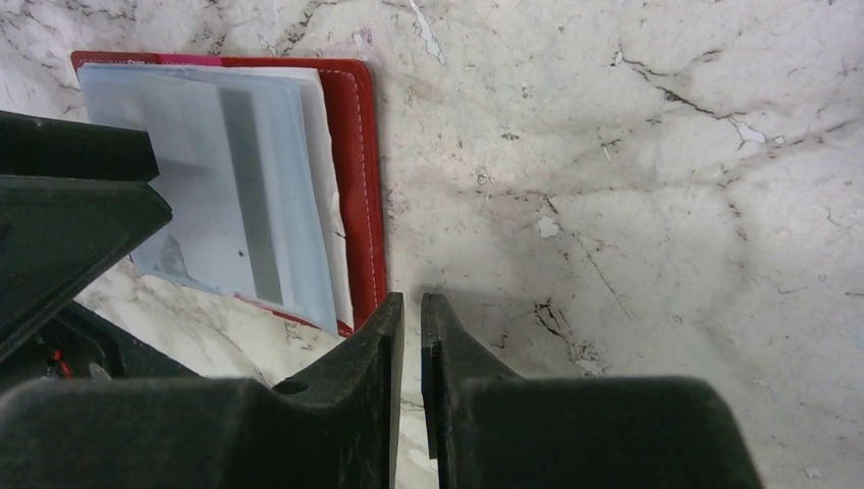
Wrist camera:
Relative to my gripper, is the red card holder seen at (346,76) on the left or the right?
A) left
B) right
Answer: A) left
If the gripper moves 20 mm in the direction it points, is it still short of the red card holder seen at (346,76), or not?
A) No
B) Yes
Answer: B) Yes
